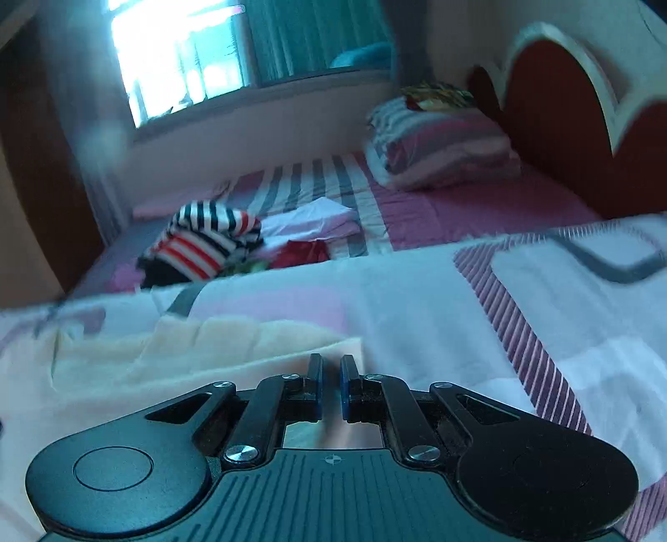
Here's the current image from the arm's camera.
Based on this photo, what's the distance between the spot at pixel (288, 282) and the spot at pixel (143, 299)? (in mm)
Close to 143 millimetres.

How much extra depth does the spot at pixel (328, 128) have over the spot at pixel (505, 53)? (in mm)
About 587 millimetres.

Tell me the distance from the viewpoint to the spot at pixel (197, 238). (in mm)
Estimated at 644 millimetres.

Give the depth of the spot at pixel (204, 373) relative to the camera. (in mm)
About 147 millimetres from the camera.

